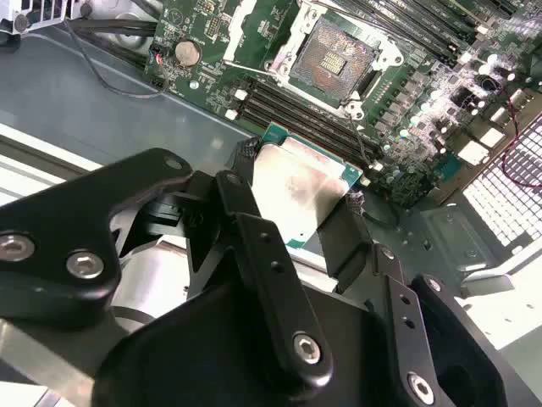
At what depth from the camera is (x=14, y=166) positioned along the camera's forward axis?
185 mm

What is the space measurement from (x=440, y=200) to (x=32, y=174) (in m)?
0.34

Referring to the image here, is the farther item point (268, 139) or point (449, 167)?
point (449, 167)

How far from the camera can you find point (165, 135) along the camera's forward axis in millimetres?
252

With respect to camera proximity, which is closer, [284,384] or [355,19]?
[284,384]

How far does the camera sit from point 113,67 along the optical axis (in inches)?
11.38

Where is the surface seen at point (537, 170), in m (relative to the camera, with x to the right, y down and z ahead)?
(0.207, -0.023, 0.256)

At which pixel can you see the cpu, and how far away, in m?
(298,181), 0.155 m

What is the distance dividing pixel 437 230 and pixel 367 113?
0.12 metres

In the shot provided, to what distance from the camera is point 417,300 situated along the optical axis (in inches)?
3.85

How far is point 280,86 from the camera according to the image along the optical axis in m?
0.30

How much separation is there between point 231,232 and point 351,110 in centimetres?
24.8

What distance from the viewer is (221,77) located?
0.30m

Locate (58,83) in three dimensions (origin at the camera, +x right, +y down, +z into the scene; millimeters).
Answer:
(-151, -84, 236)

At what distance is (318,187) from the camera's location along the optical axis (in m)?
0.16

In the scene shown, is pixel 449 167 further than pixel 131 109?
Yes

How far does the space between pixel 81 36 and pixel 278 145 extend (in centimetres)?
24.9

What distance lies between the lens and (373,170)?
329 millimetres
